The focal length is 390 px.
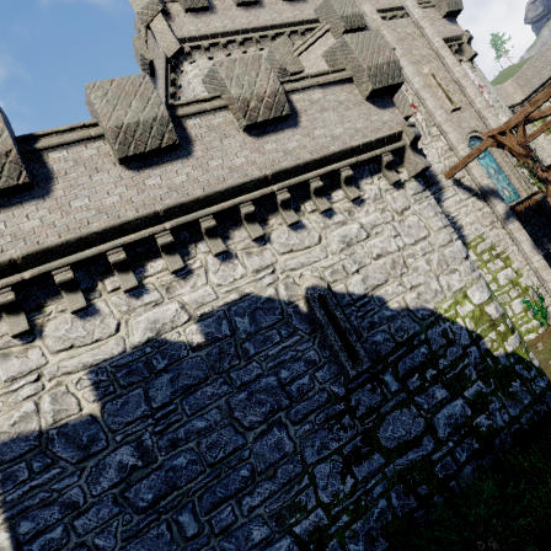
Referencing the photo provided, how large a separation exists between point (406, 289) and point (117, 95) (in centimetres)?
817

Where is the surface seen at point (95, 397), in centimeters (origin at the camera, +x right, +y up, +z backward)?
(-332, -224, -765)

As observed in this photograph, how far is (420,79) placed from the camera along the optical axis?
17.8 metres

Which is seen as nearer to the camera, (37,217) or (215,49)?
(37,217)

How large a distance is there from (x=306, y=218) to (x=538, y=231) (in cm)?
1368

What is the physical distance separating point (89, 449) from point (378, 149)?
382 inches

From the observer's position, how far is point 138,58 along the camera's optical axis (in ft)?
74.1

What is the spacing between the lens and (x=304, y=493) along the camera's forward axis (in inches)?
317

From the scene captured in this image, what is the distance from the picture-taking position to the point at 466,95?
743 inches

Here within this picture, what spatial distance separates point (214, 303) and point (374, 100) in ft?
24.9

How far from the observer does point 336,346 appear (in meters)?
8.98

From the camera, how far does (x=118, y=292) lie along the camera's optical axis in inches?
326

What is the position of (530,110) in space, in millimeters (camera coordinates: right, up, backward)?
(8819, 5727, -12814)

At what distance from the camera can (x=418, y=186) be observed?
11257 mm

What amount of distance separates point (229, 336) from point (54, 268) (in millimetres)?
3618

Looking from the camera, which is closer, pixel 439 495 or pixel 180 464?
pixel 180 464

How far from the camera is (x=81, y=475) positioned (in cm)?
726

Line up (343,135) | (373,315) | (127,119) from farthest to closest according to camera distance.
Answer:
(343,135) > (373,315) > (127,119)

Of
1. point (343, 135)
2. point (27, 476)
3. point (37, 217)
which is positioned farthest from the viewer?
point (343, 135)

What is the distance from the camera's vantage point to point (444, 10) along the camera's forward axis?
64.6ft

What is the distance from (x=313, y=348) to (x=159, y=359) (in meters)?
3.28

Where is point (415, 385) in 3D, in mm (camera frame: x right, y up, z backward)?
(3323, -2582, -9320)

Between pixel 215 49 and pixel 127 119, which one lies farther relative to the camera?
pixel 215 49
